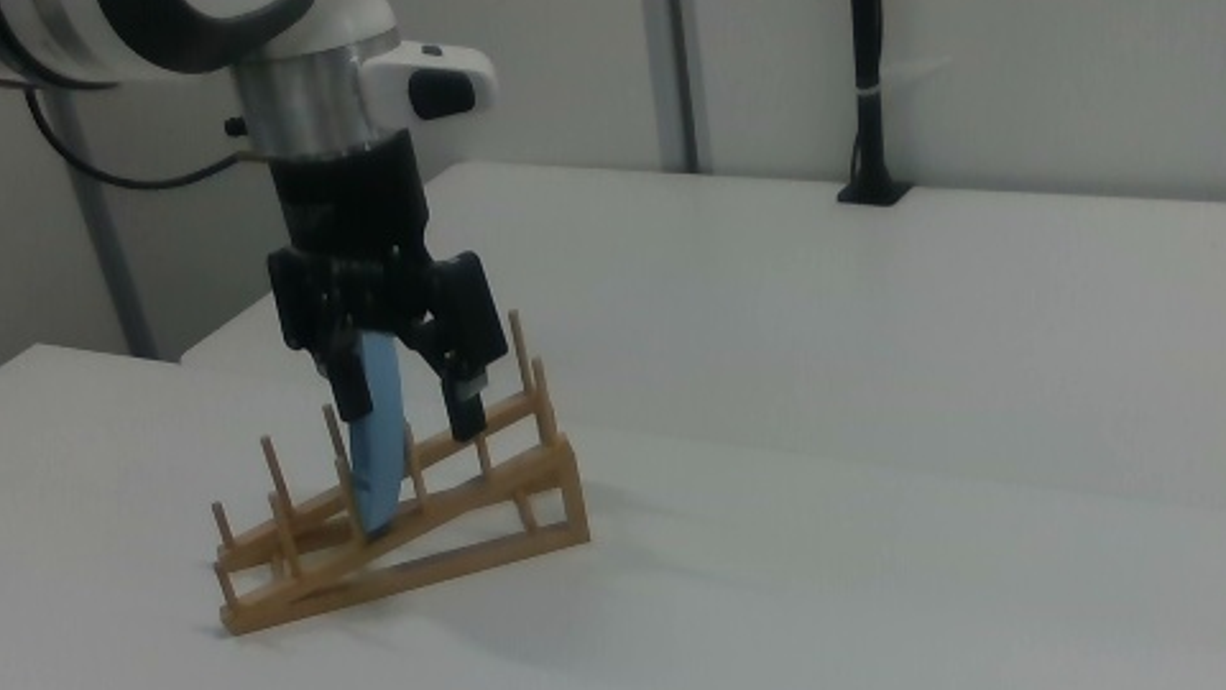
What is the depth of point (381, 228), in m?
0.802
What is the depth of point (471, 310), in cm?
81.1
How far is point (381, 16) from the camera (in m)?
0.773
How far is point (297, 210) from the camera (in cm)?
80.1
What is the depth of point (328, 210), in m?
0.793
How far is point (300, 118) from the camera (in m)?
0.765
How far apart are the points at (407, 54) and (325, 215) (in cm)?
9.1
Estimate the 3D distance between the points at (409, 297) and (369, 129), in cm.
9.2
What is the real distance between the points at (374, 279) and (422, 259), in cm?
2.9
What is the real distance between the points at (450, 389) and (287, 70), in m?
0.184
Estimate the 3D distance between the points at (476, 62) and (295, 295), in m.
0.182
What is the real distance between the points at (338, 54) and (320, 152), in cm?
5.3
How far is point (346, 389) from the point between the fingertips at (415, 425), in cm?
4.9
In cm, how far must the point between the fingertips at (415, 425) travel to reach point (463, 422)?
5.1
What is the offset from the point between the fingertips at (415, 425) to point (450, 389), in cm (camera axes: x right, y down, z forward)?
2.7, -1.6, -5.1
